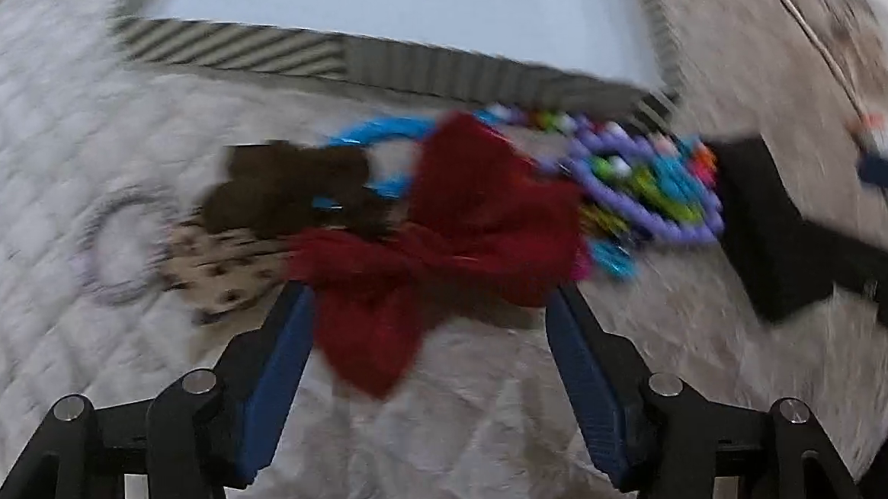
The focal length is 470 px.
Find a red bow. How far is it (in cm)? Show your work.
Location: (496, 228)
Endpoints: (320, 346), (538, 178)
Size in pixels = √((538 - 320)² + (346 - 178)²) = 275 px
Physical size ≈ 9.5 cm
Depth = focal length · physical size / size in pixels = 470 · 9.5 / 275 = 16.2 cm
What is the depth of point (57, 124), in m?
0.218
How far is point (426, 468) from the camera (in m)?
0.146
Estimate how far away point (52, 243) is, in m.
0.178
